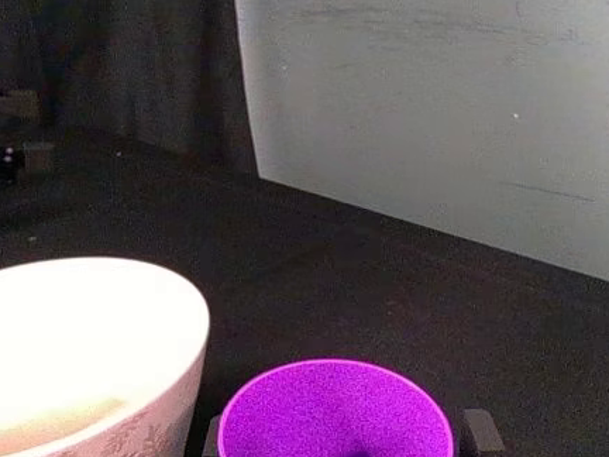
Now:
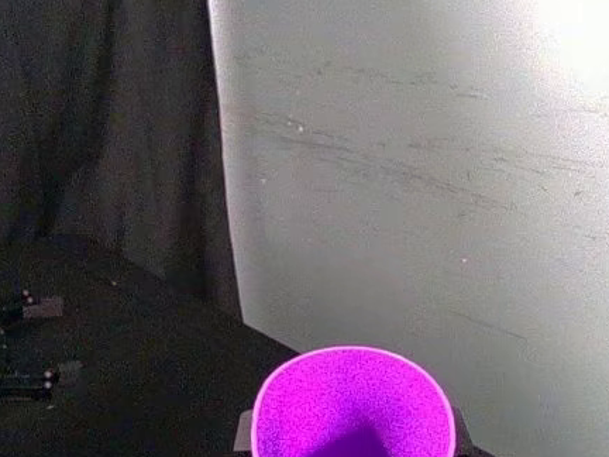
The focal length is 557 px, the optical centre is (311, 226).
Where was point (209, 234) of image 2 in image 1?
[227, 126]
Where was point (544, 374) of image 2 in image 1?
out of view
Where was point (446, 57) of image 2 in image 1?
out of view
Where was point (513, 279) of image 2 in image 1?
[575, 128]
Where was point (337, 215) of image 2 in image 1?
[367, 90]
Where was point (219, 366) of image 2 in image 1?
[231, 207]
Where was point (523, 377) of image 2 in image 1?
[589, 247]
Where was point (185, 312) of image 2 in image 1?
[195, 171]
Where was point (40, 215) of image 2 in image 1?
[44, 104]
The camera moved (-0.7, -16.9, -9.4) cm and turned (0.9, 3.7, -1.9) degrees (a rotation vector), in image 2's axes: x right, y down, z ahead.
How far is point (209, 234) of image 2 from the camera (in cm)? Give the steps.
Match in image 1: (227, 126)
Lens distortion: small
Without the rotation = (227, 126) rotated by (-0.9, -3.7, 1.9) degrees = (193, 131)
Shift in y = 131 - 234 = -103 px
Pixels from centre = 131 - 226 = -95 px
Depth = (focal length × move down - pixels from centre × move ahead) / shift = (557 × (-16.9) - (-95) × (-9.4)) / (-103) = (-9413.3 - 893) / (-103) = -10306.3 / (-103) = 100.1 cm
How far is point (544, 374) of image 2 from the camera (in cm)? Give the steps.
Match in image 1: out of view, so can't triangulate
Estimated depth ≈ 77.4 cm
